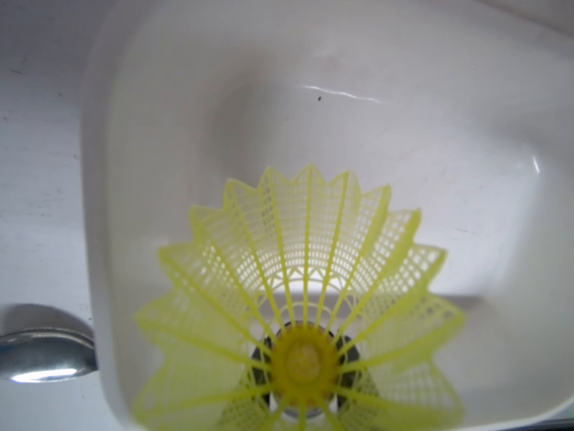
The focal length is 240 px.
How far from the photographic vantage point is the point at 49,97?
0.11m

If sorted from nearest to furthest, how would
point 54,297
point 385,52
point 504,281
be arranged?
point 385,52 → point 54,297 → point 504,281

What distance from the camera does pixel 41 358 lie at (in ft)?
0.46

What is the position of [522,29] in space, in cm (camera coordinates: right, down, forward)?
(13.1, -9.6, 12.1)

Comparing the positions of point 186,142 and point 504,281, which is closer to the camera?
point 186,142

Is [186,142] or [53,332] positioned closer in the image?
[186,142]

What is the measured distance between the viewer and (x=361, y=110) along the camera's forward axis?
0.12 m

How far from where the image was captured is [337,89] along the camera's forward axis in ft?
0.39

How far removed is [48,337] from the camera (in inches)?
5.45

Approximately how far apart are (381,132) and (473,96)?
0.06 meters

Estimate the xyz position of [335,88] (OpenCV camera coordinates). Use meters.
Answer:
(0.025, -0.060, 0.119)

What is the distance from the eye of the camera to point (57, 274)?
133 millimetres

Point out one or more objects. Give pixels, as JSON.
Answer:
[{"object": "shallow white plastic storage box", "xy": [92, 186]}, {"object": "neon yellow-green plastic shuttlecock", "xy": [300, 260]}]

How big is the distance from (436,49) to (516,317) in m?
0.17

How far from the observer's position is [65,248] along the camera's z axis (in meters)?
0.13

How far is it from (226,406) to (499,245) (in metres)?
0.19

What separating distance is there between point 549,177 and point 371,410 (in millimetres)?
189

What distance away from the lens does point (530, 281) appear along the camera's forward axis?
15.2 cm
